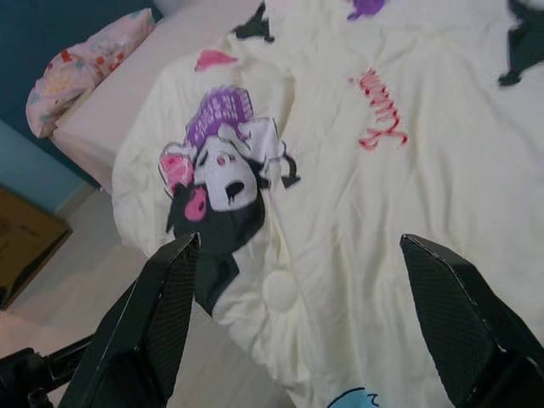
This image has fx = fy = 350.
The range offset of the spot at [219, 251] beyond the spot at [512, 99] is 67mm.
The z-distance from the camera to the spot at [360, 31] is 508mm.
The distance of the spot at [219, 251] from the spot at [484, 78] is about 292mm.
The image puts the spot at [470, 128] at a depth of 278mm.
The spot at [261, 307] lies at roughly 308mm from the camera.
